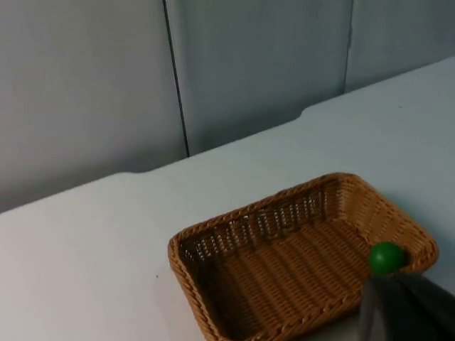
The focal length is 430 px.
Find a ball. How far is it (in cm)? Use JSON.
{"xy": [386, 257], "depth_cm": 52.7}
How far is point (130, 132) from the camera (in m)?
0.812
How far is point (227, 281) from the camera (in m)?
0.565
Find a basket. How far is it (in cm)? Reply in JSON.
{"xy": [248, 214], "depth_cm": 59.6}
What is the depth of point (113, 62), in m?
0.731
